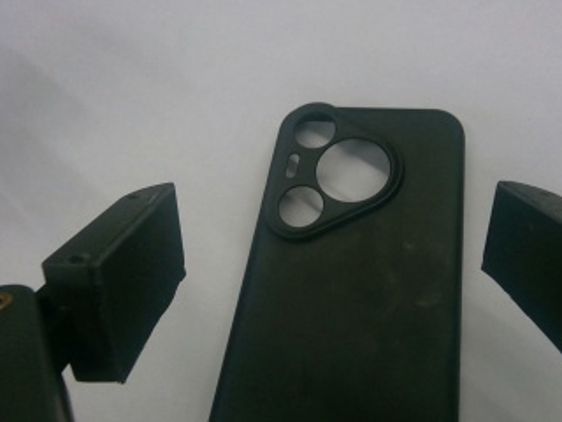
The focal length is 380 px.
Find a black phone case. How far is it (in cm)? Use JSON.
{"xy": [341, 354], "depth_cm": 12.2}
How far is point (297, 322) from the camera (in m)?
0.13
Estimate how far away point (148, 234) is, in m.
0.07
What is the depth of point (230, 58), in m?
0.20
